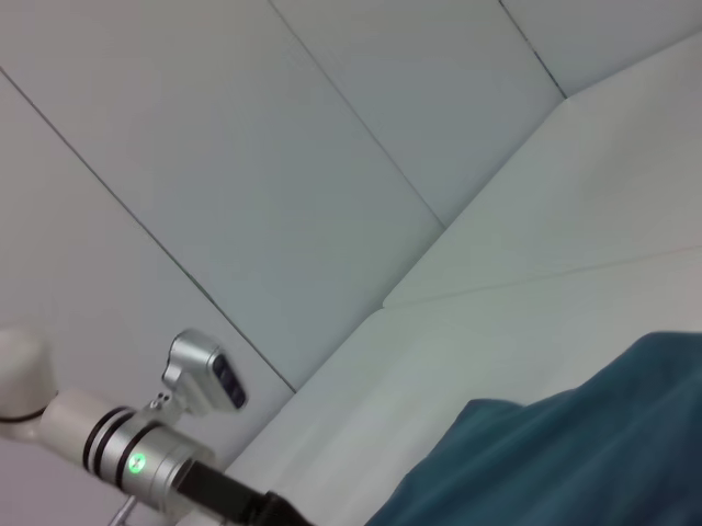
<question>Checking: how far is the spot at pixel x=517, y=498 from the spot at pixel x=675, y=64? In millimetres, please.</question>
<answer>About 841 millimetres</answer>
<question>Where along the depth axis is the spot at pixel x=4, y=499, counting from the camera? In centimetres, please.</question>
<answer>About 83.0 centimetres</answer>
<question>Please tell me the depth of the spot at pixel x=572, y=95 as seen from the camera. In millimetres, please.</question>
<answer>About 1322 millimetres</answer>
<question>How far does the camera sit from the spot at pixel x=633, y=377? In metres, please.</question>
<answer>About 0.454 metres</answer>
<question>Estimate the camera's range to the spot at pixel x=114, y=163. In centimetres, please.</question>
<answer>About 93.2 centimetres</answer>
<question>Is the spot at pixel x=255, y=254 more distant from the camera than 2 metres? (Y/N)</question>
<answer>N</answer>
